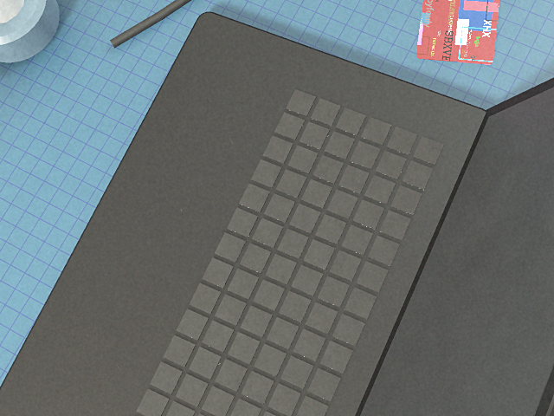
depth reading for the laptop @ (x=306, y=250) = 60 centimeters.
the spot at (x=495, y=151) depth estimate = 56 centimeters.
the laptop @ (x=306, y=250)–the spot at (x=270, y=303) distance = 4 centimeters.
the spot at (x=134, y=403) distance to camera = 58 centimeters.
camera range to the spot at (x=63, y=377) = 59 centimeters.
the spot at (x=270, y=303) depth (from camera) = 59 centimeters.
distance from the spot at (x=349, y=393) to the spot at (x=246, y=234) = 12 centimeters.
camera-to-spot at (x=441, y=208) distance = 60 centimeters.
